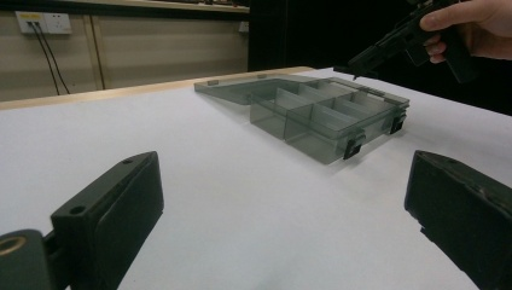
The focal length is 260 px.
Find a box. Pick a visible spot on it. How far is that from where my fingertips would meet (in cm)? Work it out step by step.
Where the fingertips would meet: at (278, 162), depth: about 11.4 cm
Box: at (326, 111), depth: about 31.0 cm
Ahead = object depth - fingertip depth = 31.0 - 11.4 = 19.6 cm
Right of the fingertips: about 7.4 cm
Down from the fingertips: about -4.7 cm
Total distance = sqrt(ahead^2 + right^2 + down^2) = sqrt(19.6^2 + 7.4^2 + (-4.7)^2) = 21.5 cm
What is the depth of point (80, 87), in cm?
130.1
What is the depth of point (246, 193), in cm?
22.5
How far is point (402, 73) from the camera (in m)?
0.99
